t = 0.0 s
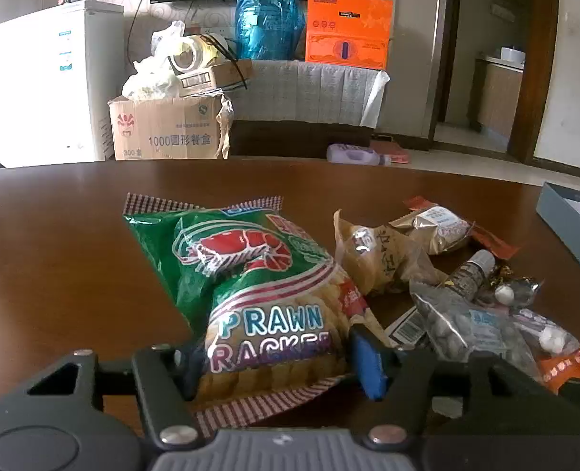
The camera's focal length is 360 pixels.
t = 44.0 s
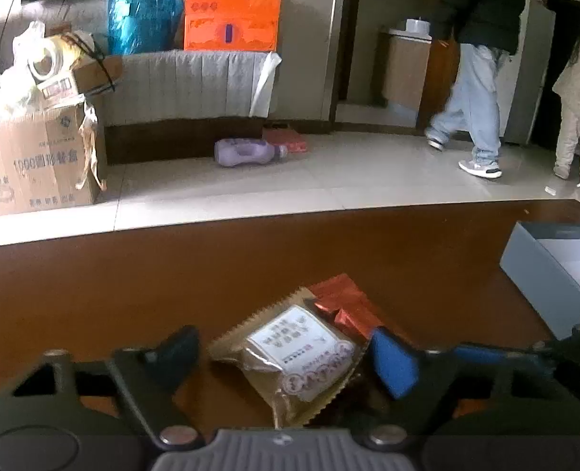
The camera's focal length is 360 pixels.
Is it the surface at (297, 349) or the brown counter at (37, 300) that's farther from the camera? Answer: the brown counter at (37, 300)
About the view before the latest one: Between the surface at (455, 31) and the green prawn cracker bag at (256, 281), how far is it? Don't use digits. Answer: one hundred sixty-four inches
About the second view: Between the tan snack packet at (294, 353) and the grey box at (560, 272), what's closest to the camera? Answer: the tan snack packet
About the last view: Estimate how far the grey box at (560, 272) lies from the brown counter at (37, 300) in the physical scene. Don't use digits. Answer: fourteen inches
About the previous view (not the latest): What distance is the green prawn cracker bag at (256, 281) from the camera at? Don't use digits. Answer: five inches
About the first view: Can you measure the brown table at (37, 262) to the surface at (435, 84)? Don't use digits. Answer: ninety-seven inches
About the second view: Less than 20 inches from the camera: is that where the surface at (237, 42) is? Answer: no
